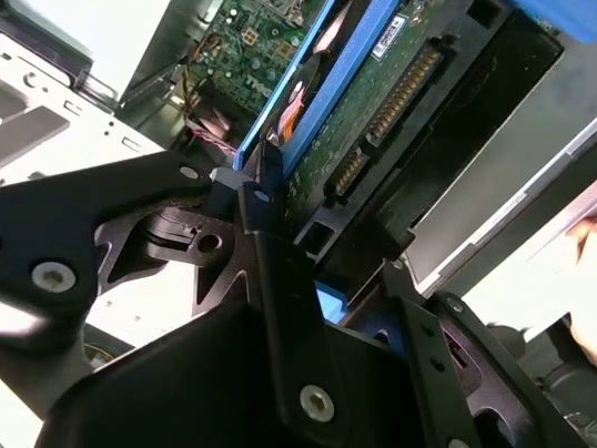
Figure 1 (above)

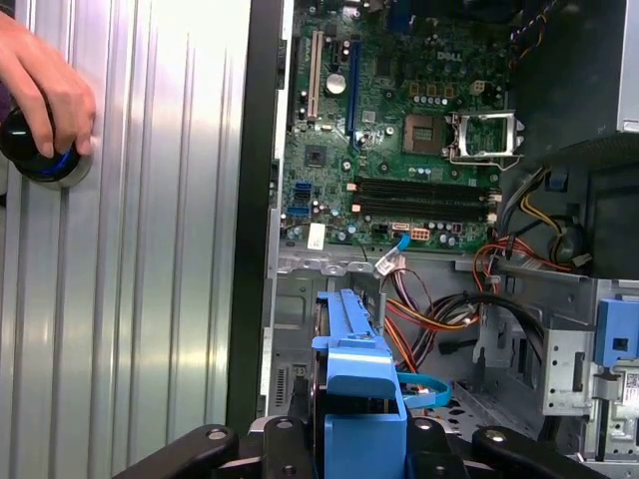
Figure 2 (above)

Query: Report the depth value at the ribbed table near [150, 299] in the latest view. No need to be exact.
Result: 41 centimeters
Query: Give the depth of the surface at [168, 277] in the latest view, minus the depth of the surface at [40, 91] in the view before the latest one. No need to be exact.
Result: 17 centimeters
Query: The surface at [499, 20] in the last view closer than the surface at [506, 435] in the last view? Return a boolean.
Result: false
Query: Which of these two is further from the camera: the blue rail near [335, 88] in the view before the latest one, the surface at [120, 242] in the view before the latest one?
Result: the blue rail near [335, 88] in the view before the latest one
